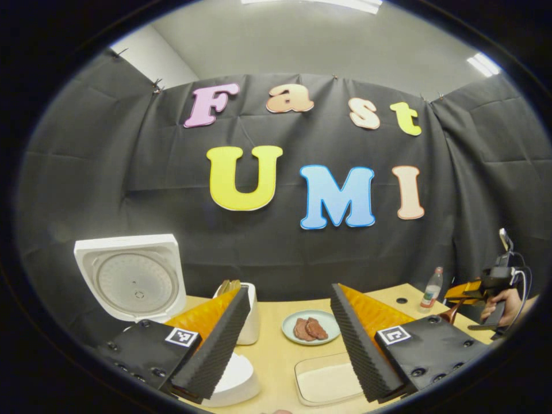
Can you tell if point (325,290) is more than 50 cm away from the camera?
1. Yes 2. No
Answer:
1
I'm wondering how far point (156,161) is from point (370,135).
1. 111.5 cm 2. 64.6 cm
Answer:
1
Is point (273,131) less than 200 cm away from where the picture was taken?
1. No 2. Yes
Answer:
2
Say the depth of point (189,294).
1. 293.4 cm 2. 41.4 cm 3. 152.8 cm 4. 79.5 cm
Answer:
4
